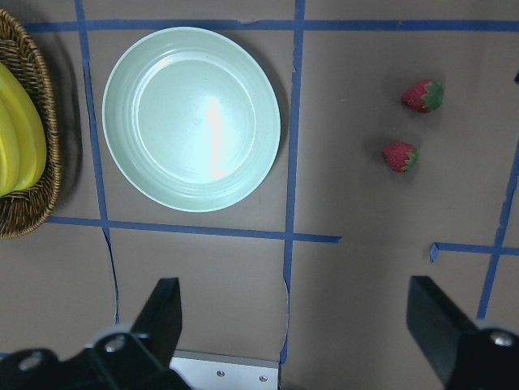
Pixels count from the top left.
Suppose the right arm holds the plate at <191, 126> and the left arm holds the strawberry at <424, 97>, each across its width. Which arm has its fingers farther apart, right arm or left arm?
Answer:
right arm
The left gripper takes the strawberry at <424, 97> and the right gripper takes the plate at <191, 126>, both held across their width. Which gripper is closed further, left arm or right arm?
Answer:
left arm
